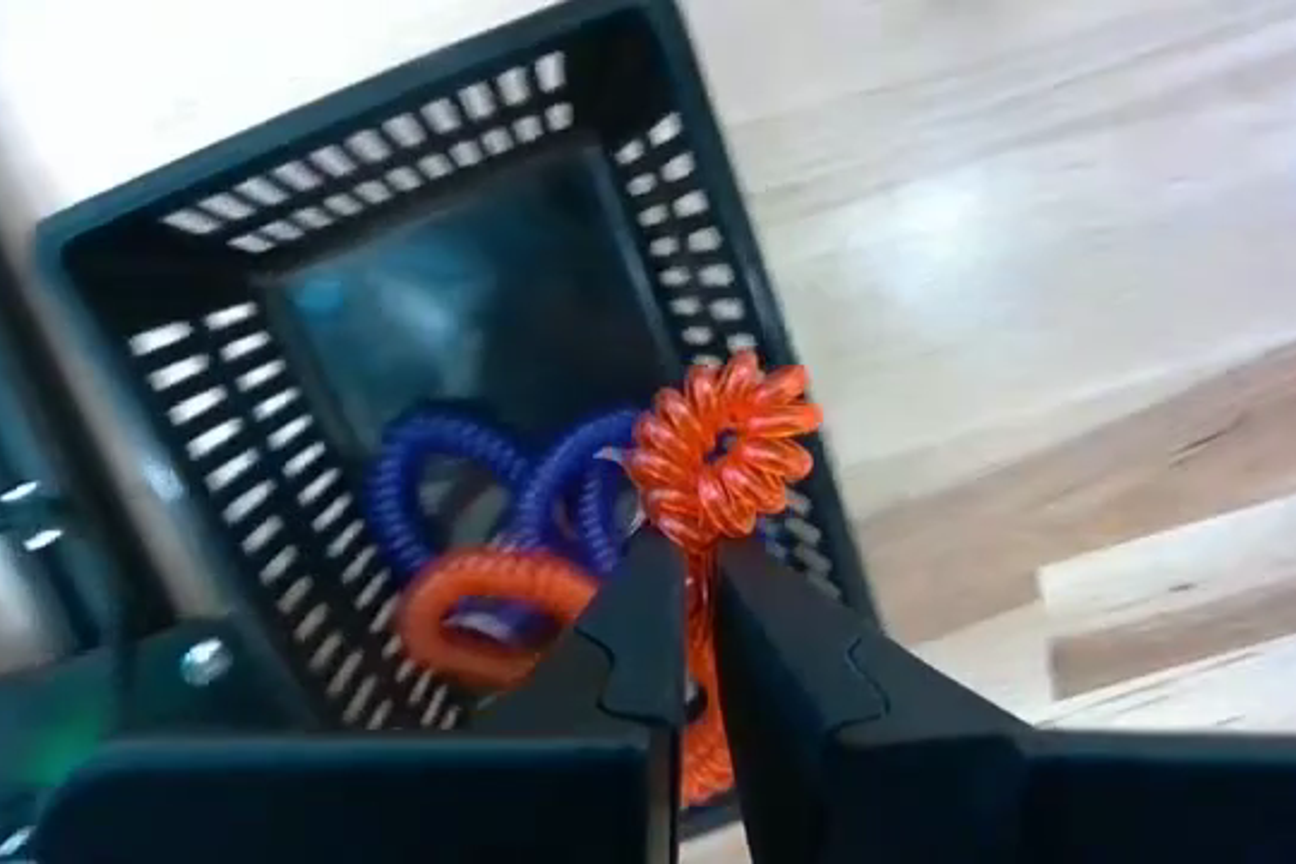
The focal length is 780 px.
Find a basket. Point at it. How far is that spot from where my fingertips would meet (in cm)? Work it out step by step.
Where the fingertips would meet: pixel (689, 574), depth ≈ 11.0 cm
Basket: pixel (507, 176), depth ≈ 17.5 cm
Forward = object depth - fingertip depth = 17.5 - 11.0 = 6.5 cm
Right of the fingertips ≈ -3.5 cm
Down from the fingertips ≈ -7.8 cm
Distance = √(forward² + right² + down²) = √(6.5² + (-3.5)² + (-7.8)²) = 10.7 cm
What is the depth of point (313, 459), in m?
0.177
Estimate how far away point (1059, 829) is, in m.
0.036
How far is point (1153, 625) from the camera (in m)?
0.220
